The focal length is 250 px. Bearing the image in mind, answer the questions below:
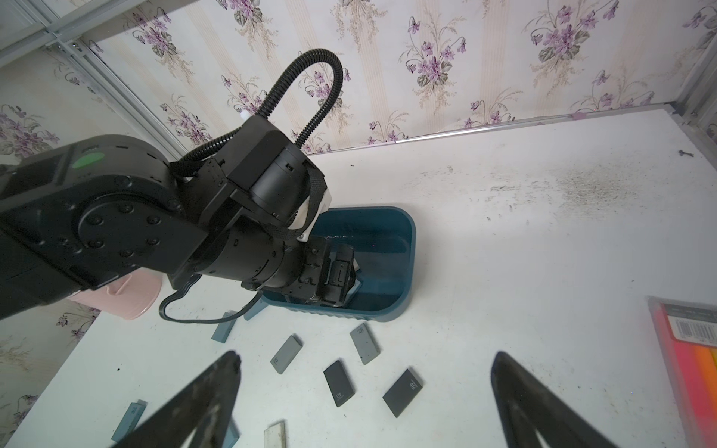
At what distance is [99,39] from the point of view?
56.8 cm

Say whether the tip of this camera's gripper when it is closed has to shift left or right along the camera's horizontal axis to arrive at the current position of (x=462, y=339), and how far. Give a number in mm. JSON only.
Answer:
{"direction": "right", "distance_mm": 132}

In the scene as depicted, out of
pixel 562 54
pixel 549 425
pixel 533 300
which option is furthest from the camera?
pixel 562 54

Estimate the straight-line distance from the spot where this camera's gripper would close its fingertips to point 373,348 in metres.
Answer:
0.274

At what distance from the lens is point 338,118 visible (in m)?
0.624

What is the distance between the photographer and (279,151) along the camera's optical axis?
0.670 feet

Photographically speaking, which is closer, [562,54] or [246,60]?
[562,54]

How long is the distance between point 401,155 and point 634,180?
0.386 m

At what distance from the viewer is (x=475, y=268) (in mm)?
375

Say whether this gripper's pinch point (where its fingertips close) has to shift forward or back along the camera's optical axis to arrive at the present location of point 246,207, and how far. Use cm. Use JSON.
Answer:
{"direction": "forward", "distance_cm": 10.0}

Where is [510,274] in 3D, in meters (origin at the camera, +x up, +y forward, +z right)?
(-0.069, 0.356, 0.212)

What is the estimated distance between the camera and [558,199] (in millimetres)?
401

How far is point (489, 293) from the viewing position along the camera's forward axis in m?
0.350

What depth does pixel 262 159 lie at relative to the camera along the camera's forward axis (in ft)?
0.647

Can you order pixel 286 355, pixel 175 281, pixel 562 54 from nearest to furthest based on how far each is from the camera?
1. pixel 175 281
2. pixel 286 355
3. pixel 562 54

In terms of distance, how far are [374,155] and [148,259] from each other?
498mm

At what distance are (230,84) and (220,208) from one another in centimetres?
56.3

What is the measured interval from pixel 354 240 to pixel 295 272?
0.640 feet

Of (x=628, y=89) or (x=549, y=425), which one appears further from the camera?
(x=628, y=89)

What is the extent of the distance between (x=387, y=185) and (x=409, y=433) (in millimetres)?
384

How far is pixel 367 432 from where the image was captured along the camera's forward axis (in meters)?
0.302

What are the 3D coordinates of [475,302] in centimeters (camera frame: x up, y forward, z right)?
(-10.3, 34.9, 15.9)

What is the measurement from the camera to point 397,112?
59.0cm

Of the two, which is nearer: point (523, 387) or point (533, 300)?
point (523, 387)

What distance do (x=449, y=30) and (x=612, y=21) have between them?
0.256 metres

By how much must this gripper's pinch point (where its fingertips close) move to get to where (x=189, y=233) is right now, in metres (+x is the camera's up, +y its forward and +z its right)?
(0.044, 0.073, -0.115)

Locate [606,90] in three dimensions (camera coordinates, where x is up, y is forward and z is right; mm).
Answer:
(237, 482, 472)
